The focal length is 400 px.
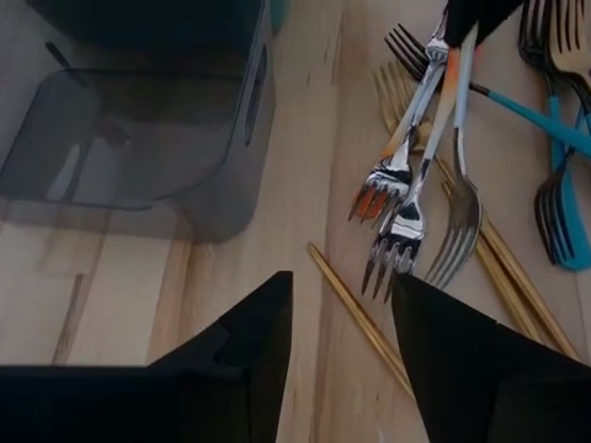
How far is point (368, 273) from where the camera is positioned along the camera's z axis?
0.221m

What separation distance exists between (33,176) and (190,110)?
0.367ft

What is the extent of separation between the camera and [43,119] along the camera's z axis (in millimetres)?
288

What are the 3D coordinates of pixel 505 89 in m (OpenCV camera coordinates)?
(0.139, -0.088, 0.258)

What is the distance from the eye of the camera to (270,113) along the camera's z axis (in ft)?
0.849

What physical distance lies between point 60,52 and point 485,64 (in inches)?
11.90

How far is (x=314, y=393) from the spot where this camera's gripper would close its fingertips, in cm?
11.4

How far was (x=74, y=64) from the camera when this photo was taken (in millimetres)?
301

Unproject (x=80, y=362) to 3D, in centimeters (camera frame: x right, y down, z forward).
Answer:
(-11.6, 7.7, 21.9)

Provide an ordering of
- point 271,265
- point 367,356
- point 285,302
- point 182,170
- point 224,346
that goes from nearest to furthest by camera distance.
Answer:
point 224,346, point 285,302, point 367,356, point 271,265, point 182,170

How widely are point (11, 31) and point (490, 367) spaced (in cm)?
33.7

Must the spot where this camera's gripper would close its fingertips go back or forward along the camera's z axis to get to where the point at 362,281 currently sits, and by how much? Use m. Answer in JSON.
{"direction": "forward", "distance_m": 0.111}

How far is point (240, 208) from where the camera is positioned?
0.708ft

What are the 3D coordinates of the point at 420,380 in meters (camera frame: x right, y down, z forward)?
(0.027, 0.035, 0.085)

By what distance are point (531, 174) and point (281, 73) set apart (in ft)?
0.581

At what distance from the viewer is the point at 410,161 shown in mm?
244

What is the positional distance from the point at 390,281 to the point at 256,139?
10.9 cm

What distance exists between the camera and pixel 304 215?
23.9cm

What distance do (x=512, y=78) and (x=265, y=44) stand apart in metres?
0.168

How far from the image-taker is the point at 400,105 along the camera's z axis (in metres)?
0.261

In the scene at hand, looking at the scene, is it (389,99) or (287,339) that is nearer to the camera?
(287,339)

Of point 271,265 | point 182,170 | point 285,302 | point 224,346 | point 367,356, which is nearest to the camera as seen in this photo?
point 224,346

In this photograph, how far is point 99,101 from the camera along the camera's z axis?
289mm

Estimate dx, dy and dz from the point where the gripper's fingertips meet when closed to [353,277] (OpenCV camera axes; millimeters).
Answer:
(18, 11, 112)

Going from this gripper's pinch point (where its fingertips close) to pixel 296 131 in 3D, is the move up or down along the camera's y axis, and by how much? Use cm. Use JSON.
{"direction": "up", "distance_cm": 8.0}

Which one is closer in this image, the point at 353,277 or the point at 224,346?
the point at 224,346
